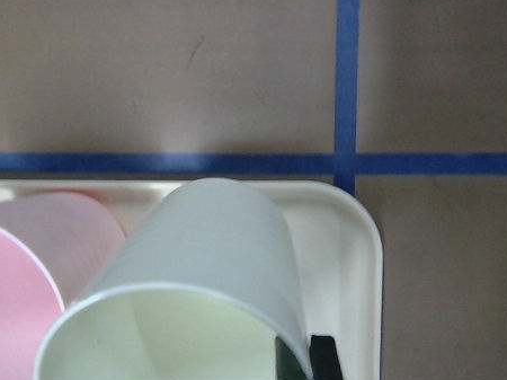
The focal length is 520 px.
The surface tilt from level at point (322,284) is 1 deg.
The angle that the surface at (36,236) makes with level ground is 82 deg.
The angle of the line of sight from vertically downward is 15 deg.
